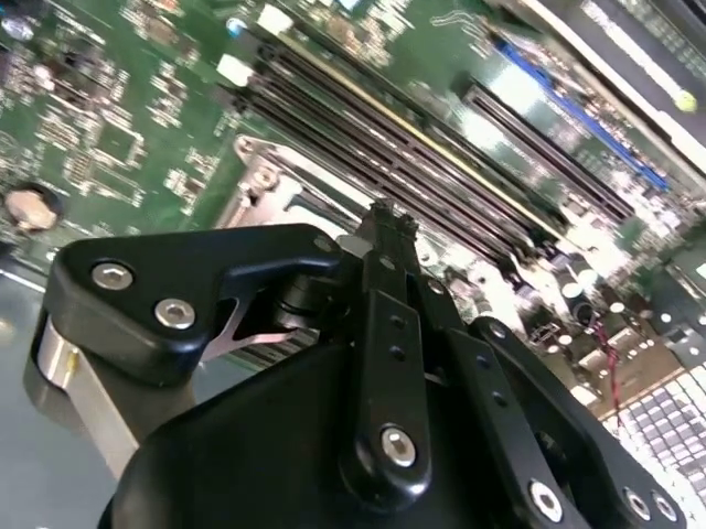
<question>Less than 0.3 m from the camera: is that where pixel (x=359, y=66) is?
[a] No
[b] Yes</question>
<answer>b</answer>
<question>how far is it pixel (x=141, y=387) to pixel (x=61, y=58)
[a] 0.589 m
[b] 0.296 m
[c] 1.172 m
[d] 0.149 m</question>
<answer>d</answer>
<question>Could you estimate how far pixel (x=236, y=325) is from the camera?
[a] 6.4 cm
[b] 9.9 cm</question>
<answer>b</answer>
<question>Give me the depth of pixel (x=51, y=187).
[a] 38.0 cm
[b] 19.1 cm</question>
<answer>b</answer>
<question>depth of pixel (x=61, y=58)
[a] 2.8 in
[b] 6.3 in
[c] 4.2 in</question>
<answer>b</answer>
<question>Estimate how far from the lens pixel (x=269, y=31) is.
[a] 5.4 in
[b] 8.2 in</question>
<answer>a</answer>
